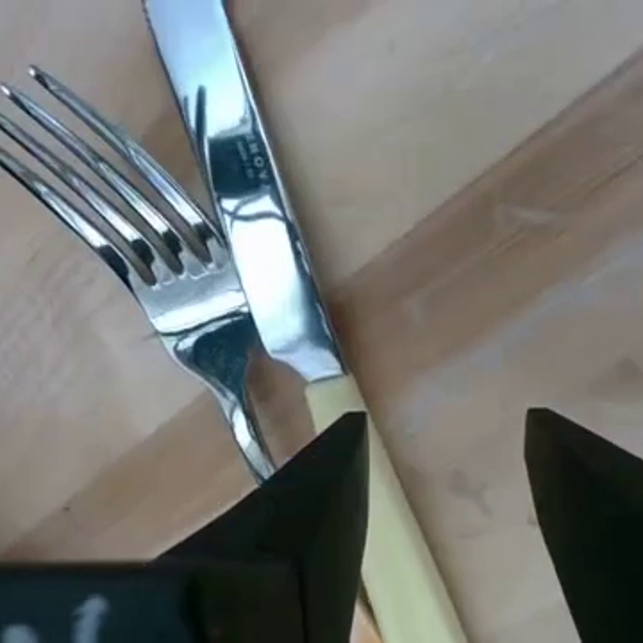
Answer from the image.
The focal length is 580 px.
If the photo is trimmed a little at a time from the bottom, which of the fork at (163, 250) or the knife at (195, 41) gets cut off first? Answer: the fork
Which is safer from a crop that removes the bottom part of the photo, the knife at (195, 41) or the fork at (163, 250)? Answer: the knife
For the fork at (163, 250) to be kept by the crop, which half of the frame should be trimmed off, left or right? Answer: right
